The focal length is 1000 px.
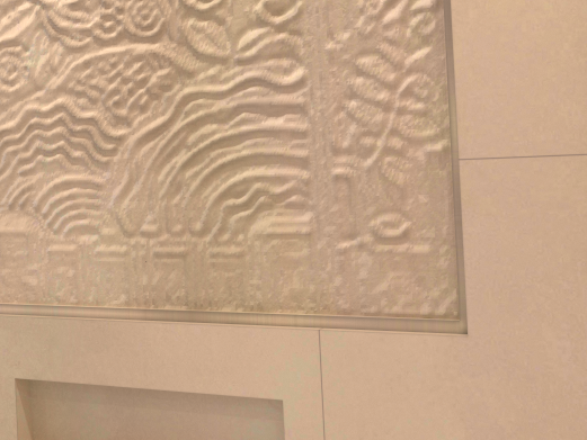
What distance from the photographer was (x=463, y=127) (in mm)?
1371

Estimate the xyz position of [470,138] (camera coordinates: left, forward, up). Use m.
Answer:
(-0.24, 1.37, 0.11)

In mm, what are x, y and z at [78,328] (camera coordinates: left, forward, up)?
(358, 1658, -180)

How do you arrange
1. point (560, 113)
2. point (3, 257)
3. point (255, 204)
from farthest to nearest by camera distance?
point (3, 257), point (255, 204), point (560, 113)

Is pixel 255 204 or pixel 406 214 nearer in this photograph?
pixel 406 214

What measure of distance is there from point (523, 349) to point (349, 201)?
0.31 meters

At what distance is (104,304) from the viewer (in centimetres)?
167

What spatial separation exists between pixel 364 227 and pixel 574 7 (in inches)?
16.6

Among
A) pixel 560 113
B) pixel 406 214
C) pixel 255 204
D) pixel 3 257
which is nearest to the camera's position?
pixel 560 113

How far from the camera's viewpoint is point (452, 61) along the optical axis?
4.54 feet

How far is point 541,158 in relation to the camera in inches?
52.5

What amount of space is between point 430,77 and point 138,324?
610mm

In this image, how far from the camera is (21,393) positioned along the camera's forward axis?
1739 millimetres

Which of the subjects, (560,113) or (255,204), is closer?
(560,113)

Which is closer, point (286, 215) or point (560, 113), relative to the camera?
point (560, 113)

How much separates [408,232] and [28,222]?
683mm

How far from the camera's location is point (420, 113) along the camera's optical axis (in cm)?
142

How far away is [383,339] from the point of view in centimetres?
144

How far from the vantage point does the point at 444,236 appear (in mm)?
1421

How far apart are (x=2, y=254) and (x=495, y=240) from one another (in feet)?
2.85

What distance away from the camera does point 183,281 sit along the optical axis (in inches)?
63.0

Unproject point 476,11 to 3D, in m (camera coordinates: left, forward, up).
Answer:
(-0.25, 1.35, 0.28)

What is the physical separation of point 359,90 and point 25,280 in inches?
27.4
